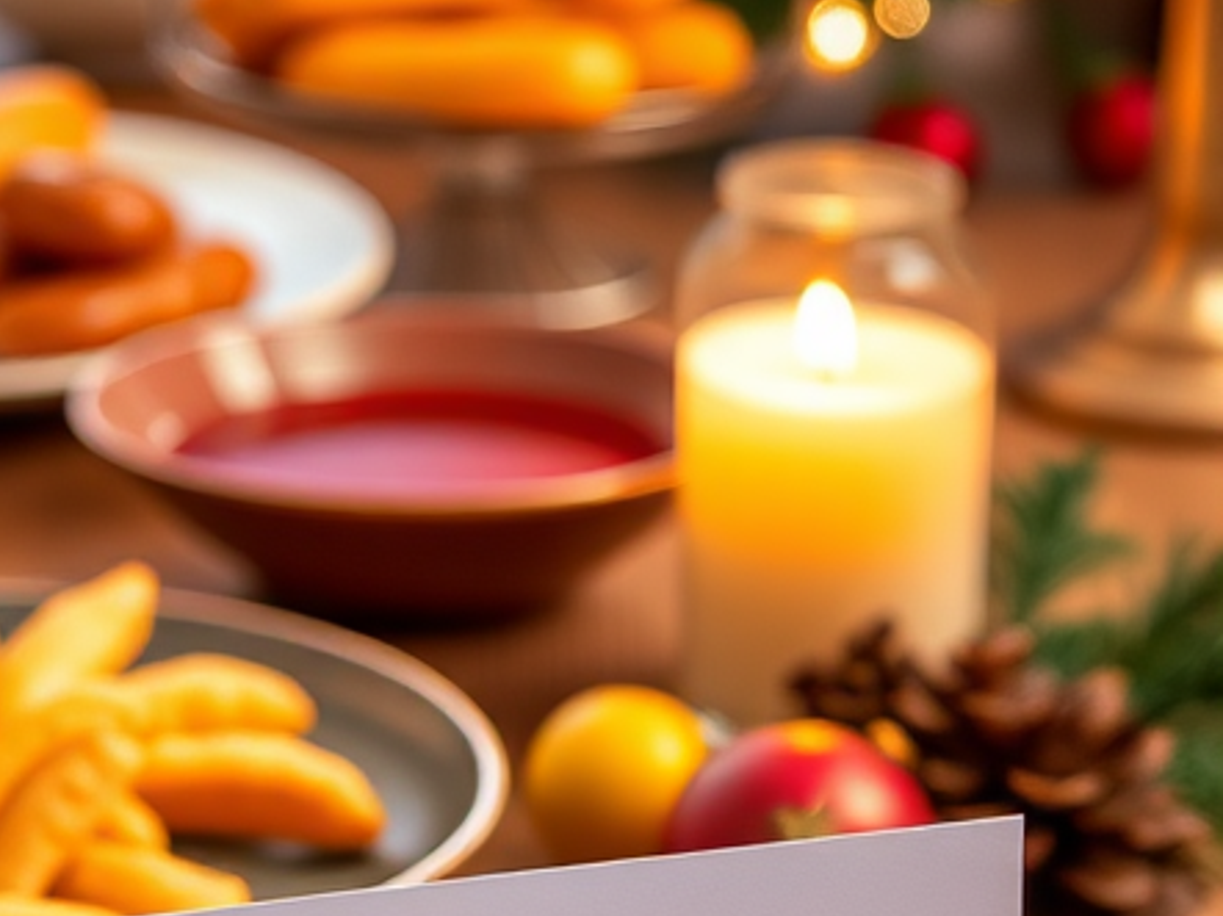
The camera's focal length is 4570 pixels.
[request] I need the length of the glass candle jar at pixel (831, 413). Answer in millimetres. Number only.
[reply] 134
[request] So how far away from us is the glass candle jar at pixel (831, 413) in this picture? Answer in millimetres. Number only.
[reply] 1056
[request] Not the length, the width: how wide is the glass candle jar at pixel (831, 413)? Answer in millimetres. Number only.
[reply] 74
